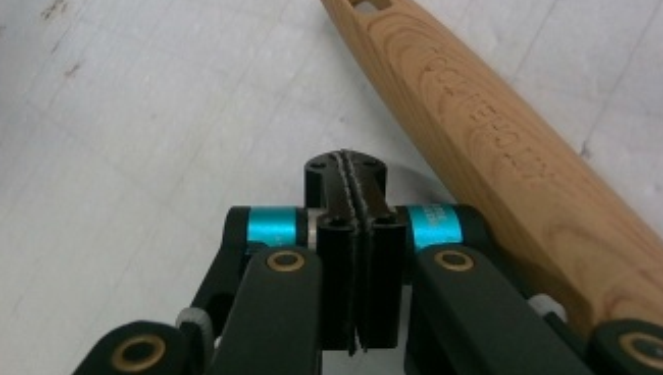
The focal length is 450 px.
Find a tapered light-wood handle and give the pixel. <484, 143>
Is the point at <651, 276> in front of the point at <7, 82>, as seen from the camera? Yes.
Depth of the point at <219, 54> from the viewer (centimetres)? 15.3
